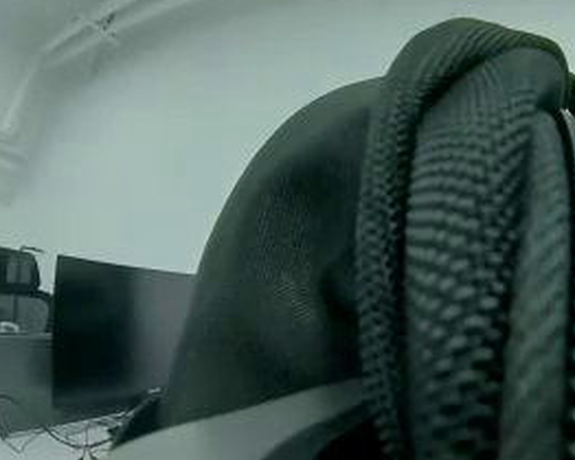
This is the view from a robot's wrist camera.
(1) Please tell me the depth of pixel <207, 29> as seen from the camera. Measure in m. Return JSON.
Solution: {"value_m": 2.18}
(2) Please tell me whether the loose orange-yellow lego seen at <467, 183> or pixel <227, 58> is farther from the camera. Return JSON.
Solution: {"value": null}
